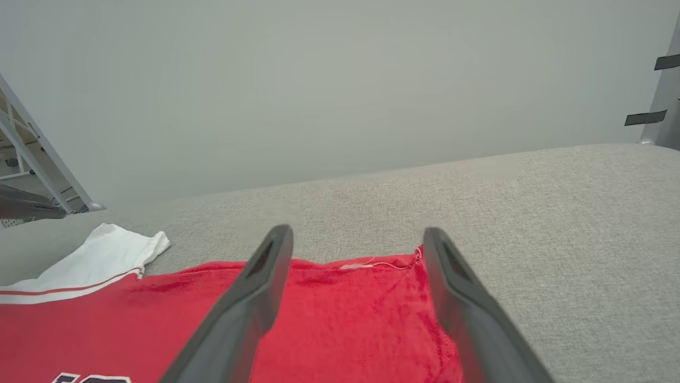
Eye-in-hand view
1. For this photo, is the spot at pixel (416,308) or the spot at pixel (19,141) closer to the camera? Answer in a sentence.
Measured from the camera, the closer of the spot at pixel (416,308) and the spot at pixel (19,141) is the spot at pixel (416,308).
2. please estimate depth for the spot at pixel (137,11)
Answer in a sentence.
The distance between the lens and the spot at pixel (137,11) is 54.1 cm.
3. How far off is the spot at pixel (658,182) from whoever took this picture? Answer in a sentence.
The spot at pixel (658,182) has a depth from the camera of 29.8 cm.
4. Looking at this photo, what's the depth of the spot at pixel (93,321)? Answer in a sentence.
The spot at pixel (93,321) has a depth from the camera of 26.6 cm.
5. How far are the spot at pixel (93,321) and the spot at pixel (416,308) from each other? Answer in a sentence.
The vector from the spot at pixel (93,321) to the spot at pixel (416,308) has a length of 26.2 cm.
